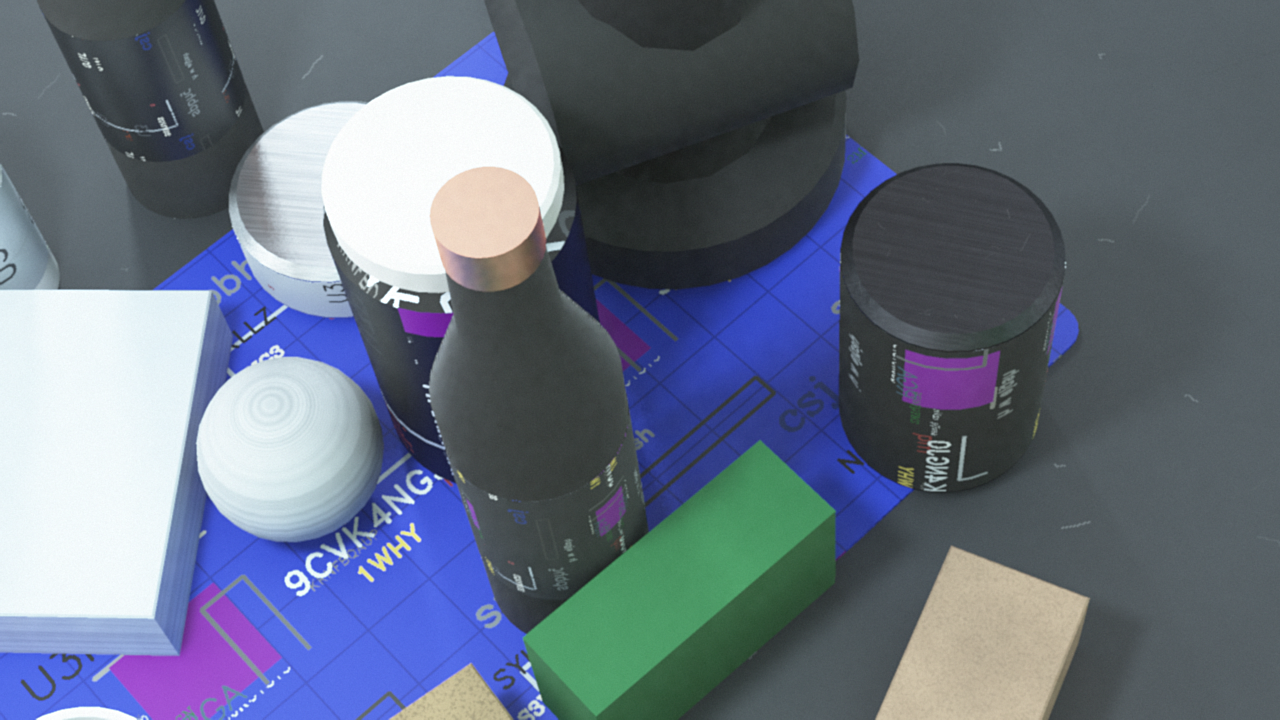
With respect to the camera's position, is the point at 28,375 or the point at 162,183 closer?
the point at 28,375

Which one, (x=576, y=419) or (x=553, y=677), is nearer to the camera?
(x=576, y=419)

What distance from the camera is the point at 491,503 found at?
674mm

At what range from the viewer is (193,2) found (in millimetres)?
787

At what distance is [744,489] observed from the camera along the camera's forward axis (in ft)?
2.381

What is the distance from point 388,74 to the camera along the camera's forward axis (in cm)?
90.3

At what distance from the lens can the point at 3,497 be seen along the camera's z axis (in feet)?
2.532

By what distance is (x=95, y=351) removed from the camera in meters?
0.800

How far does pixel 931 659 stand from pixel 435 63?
34.8cm

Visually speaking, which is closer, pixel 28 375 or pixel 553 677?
pixel 553 677

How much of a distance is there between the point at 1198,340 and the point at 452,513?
288 millimetres

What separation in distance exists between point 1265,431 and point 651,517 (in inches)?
8.96

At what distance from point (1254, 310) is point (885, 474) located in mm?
159

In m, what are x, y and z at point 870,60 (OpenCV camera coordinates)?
(0.095, -0.124, 0.888)

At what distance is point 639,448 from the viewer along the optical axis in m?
0.803

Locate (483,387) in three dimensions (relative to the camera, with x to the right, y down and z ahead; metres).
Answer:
(-0.046, 0.008, 0.628)

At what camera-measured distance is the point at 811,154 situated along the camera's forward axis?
0.821 meters
